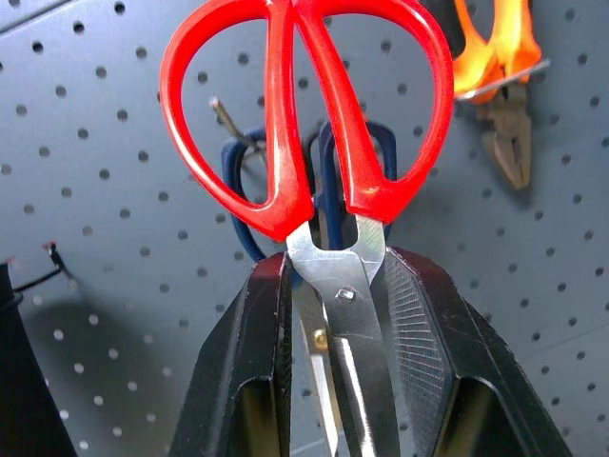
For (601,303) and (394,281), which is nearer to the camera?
(394,281)

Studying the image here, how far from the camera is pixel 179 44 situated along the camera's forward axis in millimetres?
105

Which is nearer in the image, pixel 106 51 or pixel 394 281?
pixel 394 281

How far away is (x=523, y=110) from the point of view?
0.669ft

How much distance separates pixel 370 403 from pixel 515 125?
0.599ft

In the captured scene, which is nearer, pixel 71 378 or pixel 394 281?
pixel 394 281

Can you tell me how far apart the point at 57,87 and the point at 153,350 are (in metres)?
0.174

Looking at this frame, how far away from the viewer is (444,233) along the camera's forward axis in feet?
0.767

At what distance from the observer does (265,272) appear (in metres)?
0.087

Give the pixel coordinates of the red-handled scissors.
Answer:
(310, 113)

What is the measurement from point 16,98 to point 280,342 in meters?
0.242

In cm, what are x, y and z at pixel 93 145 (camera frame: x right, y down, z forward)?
(-12.7, -5.1, 22.6)

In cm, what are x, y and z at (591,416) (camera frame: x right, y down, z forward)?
(20.8, 13.6, 26.9)

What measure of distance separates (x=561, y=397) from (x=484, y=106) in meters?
0.216

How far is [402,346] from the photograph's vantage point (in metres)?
0.085

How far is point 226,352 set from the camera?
0.222ft

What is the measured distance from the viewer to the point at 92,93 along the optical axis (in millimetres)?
221

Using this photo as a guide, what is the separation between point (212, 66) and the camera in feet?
0.693
